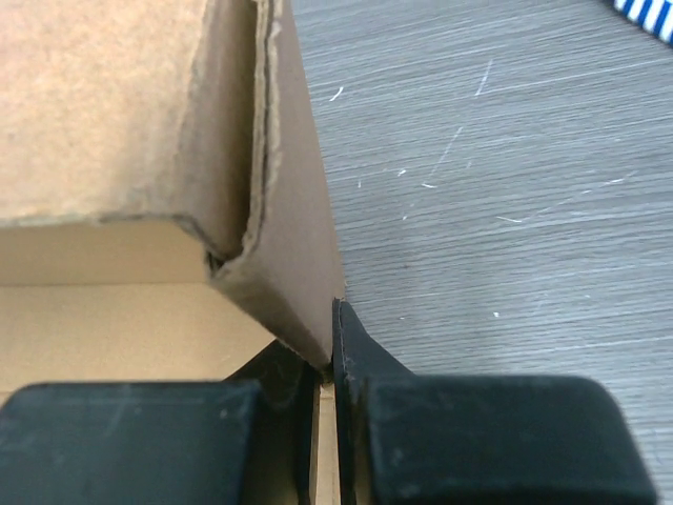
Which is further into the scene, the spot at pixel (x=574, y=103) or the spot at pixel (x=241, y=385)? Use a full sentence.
Of the spot at pixel (x=574, y=103) and the spot at pixel (x=241, y=385), the more remote from the camera is the spot at pixel (x=574, y=103).
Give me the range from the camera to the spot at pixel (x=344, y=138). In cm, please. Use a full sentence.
Along the camera's viewing axis, the spot at pixel (x=344, y=138) is 25.7 centimeters out.
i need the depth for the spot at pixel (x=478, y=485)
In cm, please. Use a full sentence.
The estimated depth of the spot at pixel (x=478, y=485) from the camera is 2.9 centimeters.
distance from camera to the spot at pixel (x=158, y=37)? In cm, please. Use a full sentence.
In camera coordinates, the spot at pixel (x=158, y=37) has a depth of 6.2 centimeters.
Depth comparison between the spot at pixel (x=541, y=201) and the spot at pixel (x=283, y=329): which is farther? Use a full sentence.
Given the spot at pixel (x=541, y=201) and the spot at pixel (x=283, y=329), the farther one from the lens is the spot at pixel (x=541, y=201).
